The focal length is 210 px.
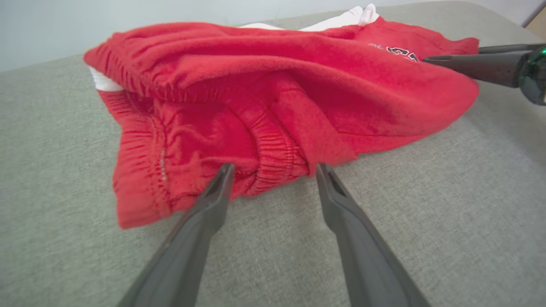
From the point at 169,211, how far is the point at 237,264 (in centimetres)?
4.0

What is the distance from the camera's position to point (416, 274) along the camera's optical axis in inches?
4.00

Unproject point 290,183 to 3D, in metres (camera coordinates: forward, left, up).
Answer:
(0.121, -0.011, -0.022)

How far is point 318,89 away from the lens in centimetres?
11.5

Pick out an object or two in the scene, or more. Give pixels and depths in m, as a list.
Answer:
- pale wall (42, 25): 0.275 m

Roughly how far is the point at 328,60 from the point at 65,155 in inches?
6.70

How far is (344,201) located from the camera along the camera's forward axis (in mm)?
77

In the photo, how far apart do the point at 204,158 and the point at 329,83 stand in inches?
2.92

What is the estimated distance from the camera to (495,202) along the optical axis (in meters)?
0.125

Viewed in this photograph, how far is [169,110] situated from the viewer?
104mm

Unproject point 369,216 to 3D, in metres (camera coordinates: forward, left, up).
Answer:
(0.115, -0.054, -0.039)

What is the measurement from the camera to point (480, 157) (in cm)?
14.1

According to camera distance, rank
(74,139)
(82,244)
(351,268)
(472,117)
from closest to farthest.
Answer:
(351,268) → (82,244) → (74,139) → (472,117)

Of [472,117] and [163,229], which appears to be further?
[472,117]

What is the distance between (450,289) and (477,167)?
0.278 ft

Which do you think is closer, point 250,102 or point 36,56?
point 250,102

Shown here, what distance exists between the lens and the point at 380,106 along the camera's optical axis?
121mm

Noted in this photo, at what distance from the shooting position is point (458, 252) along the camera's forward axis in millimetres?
108
